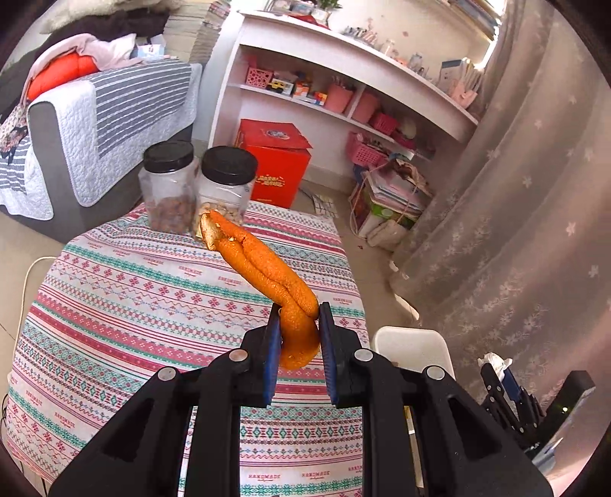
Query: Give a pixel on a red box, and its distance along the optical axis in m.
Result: (279, 164), 0.823 m
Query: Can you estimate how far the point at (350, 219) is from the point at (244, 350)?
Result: That's roughly 1.050 m.
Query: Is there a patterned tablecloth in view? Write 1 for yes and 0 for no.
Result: 1
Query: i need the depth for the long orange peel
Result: About 0.112 m from the camera.
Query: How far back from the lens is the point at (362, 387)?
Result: 0.065 m from the camera.
